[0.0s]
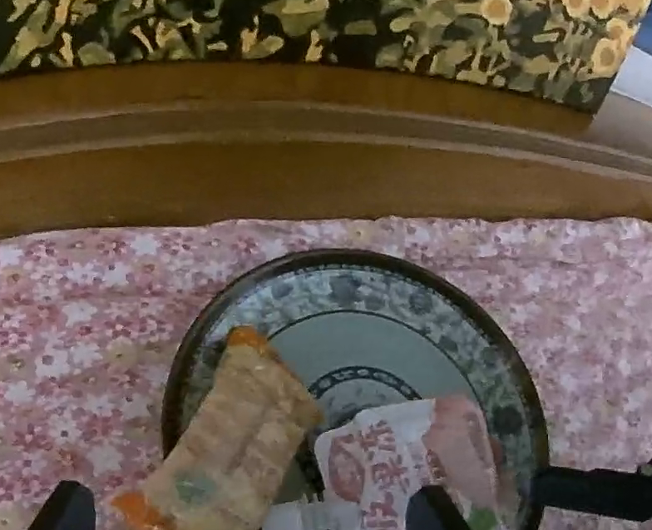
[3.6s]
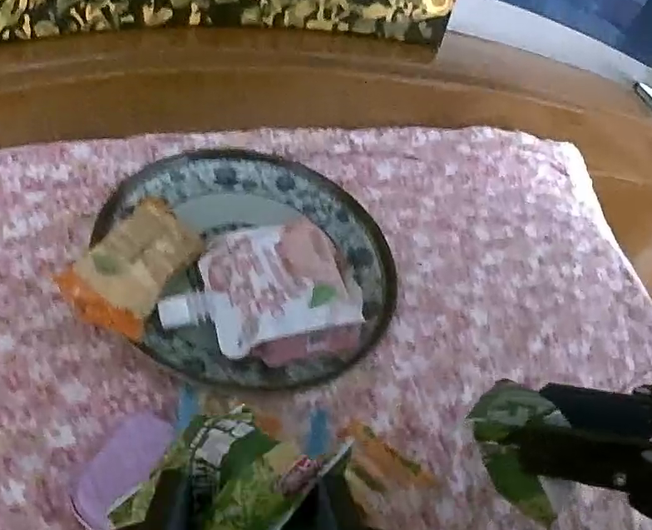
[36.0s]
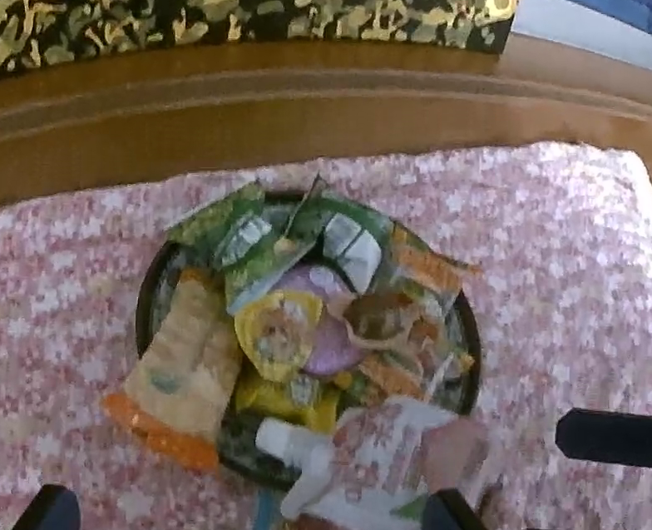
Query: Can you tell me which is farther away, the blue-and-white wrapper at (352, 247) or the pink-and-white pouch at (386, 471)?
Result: blue-and-white wrapper
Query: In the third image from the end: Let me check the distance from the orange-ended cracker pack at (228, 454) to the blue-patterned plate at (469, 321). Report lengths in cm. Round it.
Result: 15
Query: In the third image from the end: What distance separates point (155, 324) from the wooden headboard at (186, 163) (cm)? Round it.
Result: 7
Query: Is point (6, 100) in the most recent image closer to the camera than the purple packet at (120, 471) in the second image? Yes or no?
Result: No
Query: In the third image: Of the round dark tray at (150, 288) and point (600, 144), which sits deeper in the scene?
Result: point (600, 144)
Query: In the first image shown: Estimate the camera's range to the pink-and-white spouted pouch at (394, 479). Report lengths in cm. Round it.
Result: 17
